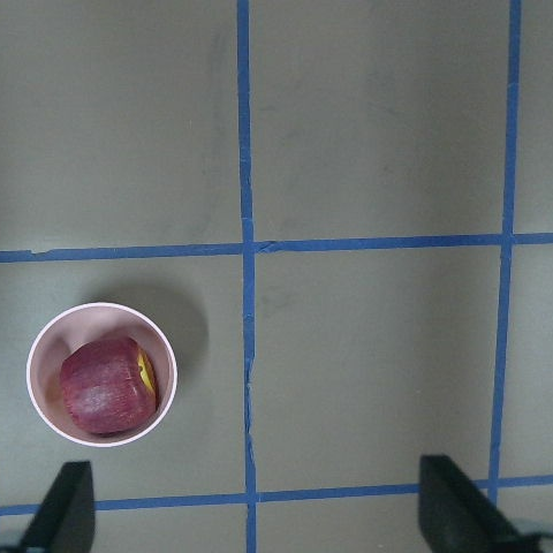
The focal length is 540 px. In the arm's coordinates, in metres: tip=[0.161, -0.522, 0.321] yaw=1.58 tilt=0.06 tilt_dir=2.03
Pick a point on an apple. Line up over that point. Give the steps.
Apple: at (108, 386)
Where the gripper would land: (210, 315)
Offset right in the picture ≈ -0.083 m
Offset up in the picture ≈ -0.045 m
Picture right, in the arm's axes = (cos(yaw), sin(yaw)) = (cos(1.58), sin(1.58)) = (-0.009, 1.000)
Picture up, in the arm's axes = (-sin(yaw), cos(yaw)) = (-1.000, -0.009)
Move = offset right · picture right + offset up · picture up = -0.083 · (-0.009, 1.000) + (-0.045) · (-1.000, -0.009) = (0.046, -0.083) m
Target = tip + move = (0.161, -0.522) + (0.046, -0.083) = (0.207, -0.605) m
Length of the move = √(0.046² + (-0.083)²) = 0.095 m
Lined up before moving (within 0.02 m)? 0.095 ≥ 0.02, so no
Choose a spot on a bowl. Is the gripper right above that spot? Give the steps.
Bowl: at (46, 348)
Where the gripper would land: (210, 315)
Offset right in the picture ≈ -0.135 m
Offset up in the picture ≈ -0.018 m
Picture right, in the arm's axes = (cos(yaw), sin(yaw)) = (cos(1.58), sin(1.58)) = (-0.009, 1.000)
Picture up, in the arm's axes = (-sin(yaw), cos(yaw)) = (-1.000, -0.009)
Move = offset right · picture right + offset up · picture up = -0.135 · (-0.009, 1.000) + (-0.018) · (-1.000, -0.009) = (0.019, -0.135) m
Target = tip + move = (0.161, -0.522) + (0.019, -0.135) = (0.180, -0.657) m
Length of the move = √(0.019² + (-0.135)²) = 0.136 m
Lined up (within 0.02 m)? 0.136 ≥ 0.02, so no
